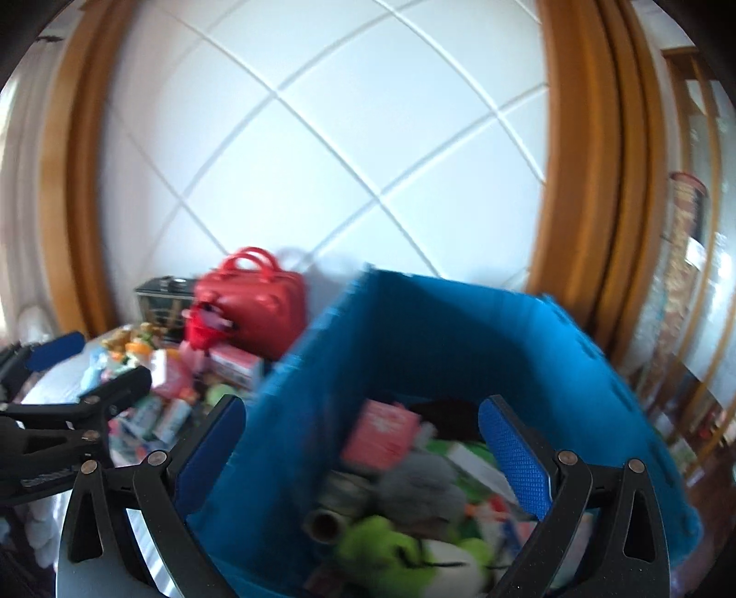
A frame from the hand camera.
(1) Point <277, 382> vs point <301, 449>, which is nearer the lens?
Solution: point <277, 382>
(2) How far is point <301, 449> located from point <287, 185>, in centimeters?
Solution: 64.5
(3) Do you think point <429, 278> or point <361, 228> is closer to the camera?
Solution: point <429, 278>
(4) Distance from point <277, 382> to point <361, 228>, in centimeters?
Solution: 57.3
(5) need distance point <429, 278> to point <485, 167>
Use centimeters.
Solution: 37.1
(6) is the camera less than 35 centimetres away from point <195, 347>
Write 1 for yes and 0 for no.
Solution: 0
